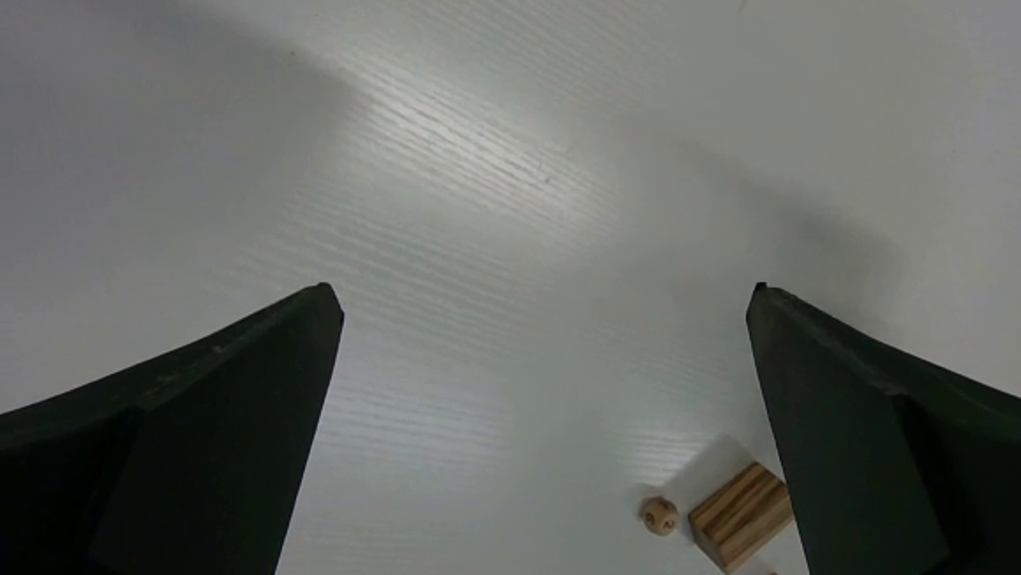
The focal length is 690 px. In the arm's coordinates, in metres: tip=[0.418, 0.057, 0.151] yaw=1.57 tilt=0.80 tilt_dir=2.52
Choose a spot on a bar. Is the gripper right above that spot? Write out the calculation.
Bar: pixel (741, 515)
Where the gripper would land: (363, 186)
Gap right in the image ≈ 0.203 m
Gap up in the image ≈ -0.225 m
Image right, in the arm's axes = (cos(yaw), sin(yaw)) = (cos(1.57), sin(1.57)) = (0.001, 1.000)
Image up, in the arm's axes = (-sin(yaw), cos(yaw)) = (-1.000, 0.001)
Move = gap right × image right + gap up × image up = 0.203 × (0.001, 1.000) + (-0.225) × (-1.000, 0.001) = (0.225, 0.203) m
Target = tip + move = (0.418, 0.057) + (0.225, 0.203) = (0.643, 0.260) m
Distance to move = √(0.225² + 0.203²) = 0.303 m
Lined up (within 0.02 m)? 0.303 ≥ 0.02, so no
